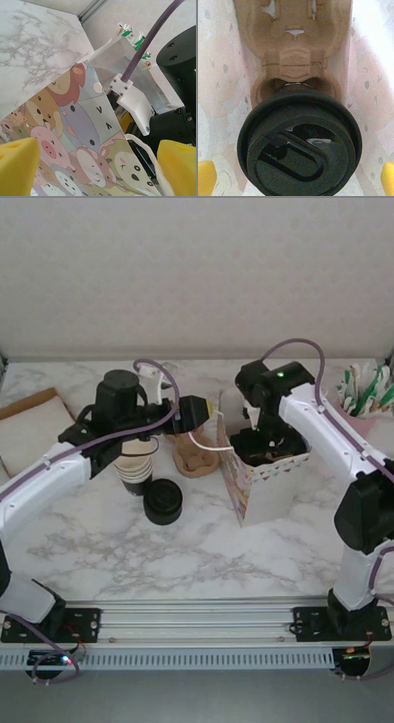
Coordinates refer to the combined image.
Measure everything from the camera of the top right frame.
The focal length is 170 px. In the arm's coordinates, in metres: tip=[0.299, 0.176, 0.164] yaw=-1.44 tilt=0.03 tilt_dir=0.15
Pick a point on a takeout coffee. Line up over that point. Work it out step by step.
Takeout coffee: at (298, 148)
Spot straight below the gripper: (298, 152)
Gap right in the picture ~ 0.000 m
Gap up in the picture ~ 0.003 m
Picture right, in the arm's axes = (cos(yaw), sin(yaw)) = (cos(-1.44), sin(-1.44)) = (0.130, -0.991)
Picture up, in the arm's axes = (-sin(yaw), cos(yaw)) = (0.991, 0.130)
Move = gap right * picture right + gap up * picture up = 0.000 * (0.130, -0.991) + 0.003 * (0.991, 0.130) = (0.003, 0.000) m
Goal = tip + move = (0.299, 0.176) + (0.003, 0.000) = (0.302, 0.176) m
Length of the move = sqrt(0.003**2 + 0.000**2) = 0.003 m
Already lined up (within 0.02 m)? 0.003 < 0.02, so yes
